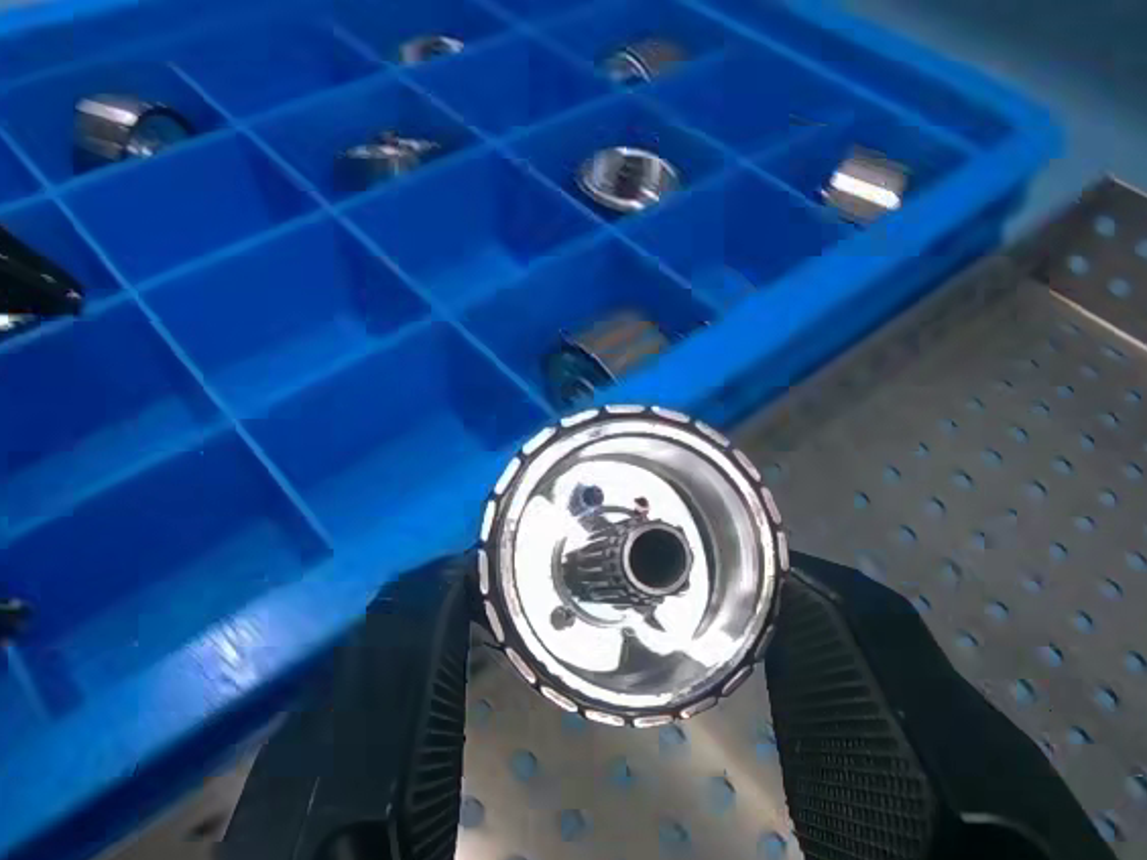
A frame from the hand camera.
Prompt: I'm curious how wide the shiny metal roller at 580,529 is.
Options: 4 centimeters | 7 centimeters
Response: 4 centimeters

Prompt: Depth estimate for the shiny metal roller at 580,529, please.
Options: 10 centimeters | 5 centimeters
Response: 10 centimeters

